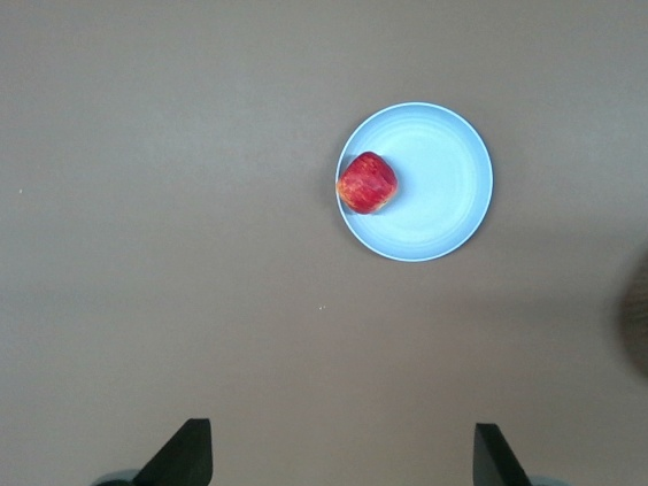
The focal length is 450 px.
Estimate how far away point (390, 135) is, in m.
0.573
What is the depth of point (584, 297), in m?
0.613
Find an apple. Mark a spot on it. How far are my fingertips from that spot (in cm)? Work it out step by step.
Where the fingertips would meet: at (343, 448), depth ≈ 16.4 cm
Apple: at (368, 184), depth ≈ 52.7 cm
Forward = object depth − fingertip depth = 52.7 − 16.4 = 36.3 cm
Right of the fingertips ≈ 0.7 cm
Down from the fingertips ≈ -17.6 cm
Total distance = √(forward² + right² + down²) = √(36.3² + 0.7² + (-17.6)²) = 40.3 cm
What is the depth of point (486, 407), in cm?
65.6
